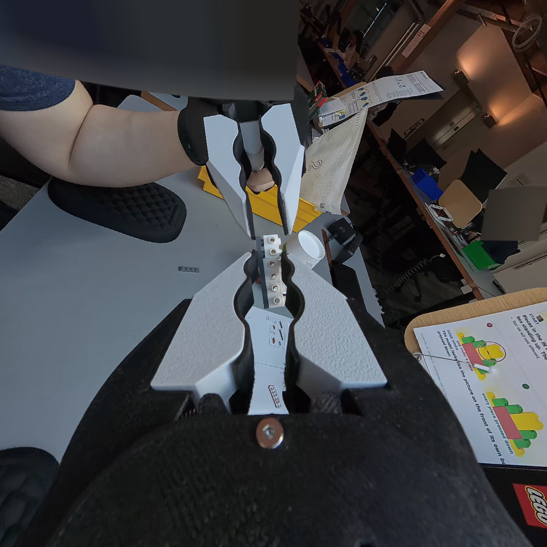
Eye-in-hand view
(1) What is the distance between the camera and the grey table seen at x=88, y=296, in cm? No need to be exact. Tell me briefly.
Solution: Looks like 29 cm.
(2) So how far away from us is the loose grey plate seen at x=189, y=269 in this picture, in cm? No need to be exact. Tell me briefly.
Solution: Around 39 cm.
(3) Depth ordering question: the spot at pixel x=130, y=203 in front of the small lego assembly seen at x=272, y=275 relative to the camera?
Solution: No.
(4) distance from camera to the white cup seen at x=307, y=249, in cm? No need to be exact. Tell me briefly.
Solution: The depth is 39 cm.
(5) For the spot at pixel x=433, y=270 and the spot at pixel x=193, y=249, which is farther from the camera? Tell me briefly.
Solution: The spot at pixel x=433, y=270 lies farther out.
